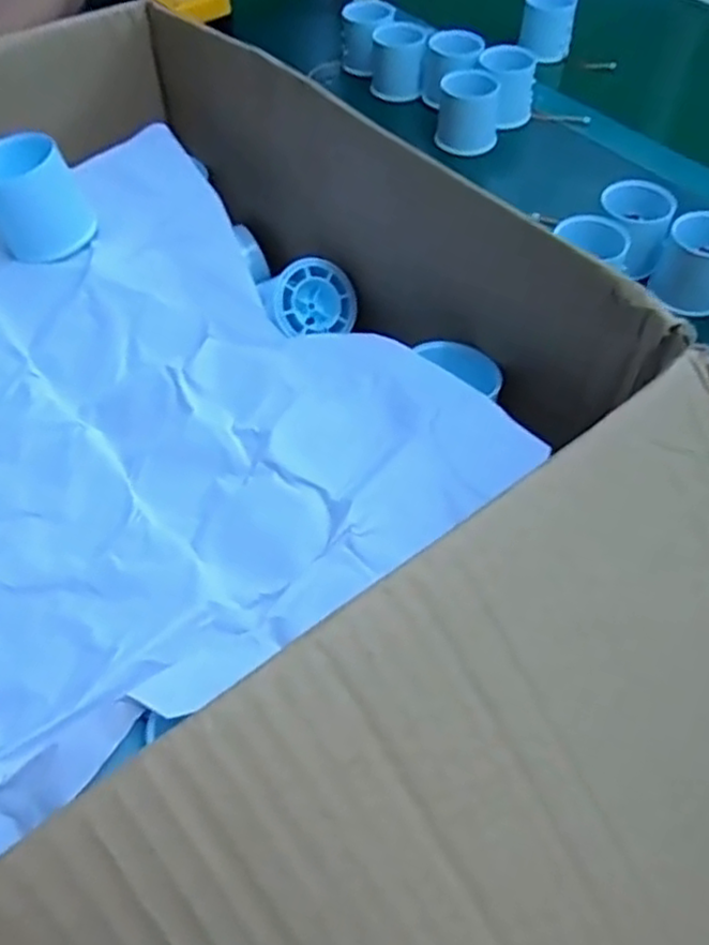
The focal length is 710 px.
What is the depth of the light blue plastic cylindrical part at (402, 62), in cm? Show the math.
Endpoints: (399, 21), (399, 103)
Real span ≈ 8.0 cm
Span in the image = 103 − 21 = 82 px
Depth = focal length × real span ÷ span in the image = 710 × 8.0 ÷ 82 = 69.3 cm
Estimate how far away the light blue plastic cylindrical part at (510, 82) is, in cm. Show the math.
Endpoints: (496, 45), (522, 127)
Real span ≈ 8.0 cm
Span in the image = √((522 − 496)² + (127 − 45)²) = 86 px
Depth = focal length × real span ÷ span in the image = 710 × 8.0 ÷ 86 = 66.0 cm
